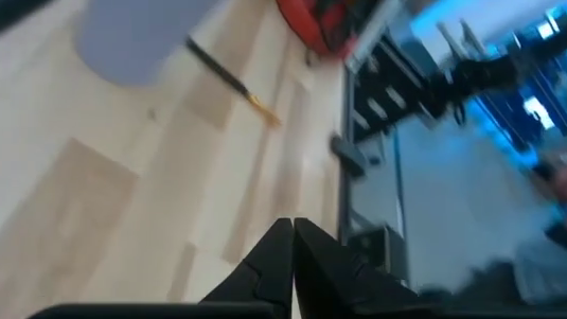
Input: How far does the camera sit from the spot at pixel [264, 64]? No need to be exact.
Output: 37 centimetres
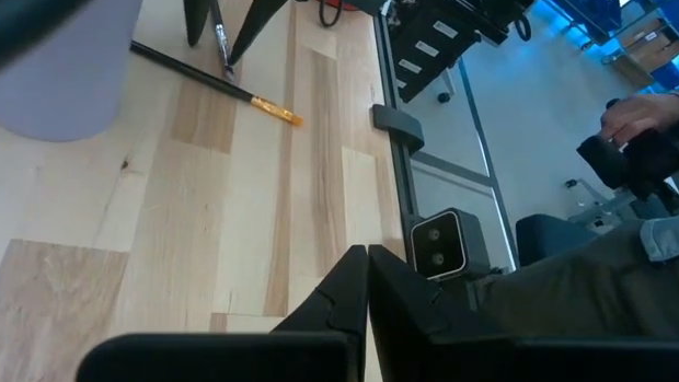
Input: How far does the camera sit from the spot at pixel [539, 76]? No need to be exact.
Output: 333 centimetres
